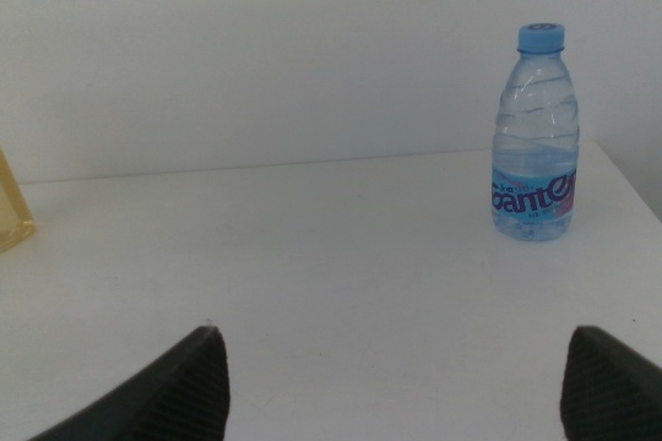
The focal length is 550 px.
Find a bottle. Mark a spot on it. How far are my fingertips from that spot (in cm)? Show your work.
Where the fingertips would meet: pixel (397, 367), depth ≈ 11.9 cm
Bottle: pixel (536, 134), depth ≈ 40.7 cm
Forward = object depth − fingertip depth = 40.7 − 11.9 = 28.8 cm
Right of the fingertips ≈ 11.8 cm
Down from the fingertips ≈ -9.4 cm
Total distance = √(forward² + right² + down²) = √(28.8² + 11.8² + (-9.4)²) = 32.5 cm
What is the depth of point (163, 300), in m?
0.432
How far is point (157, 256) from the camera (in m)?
0.490
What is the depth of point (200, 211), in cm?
55.9
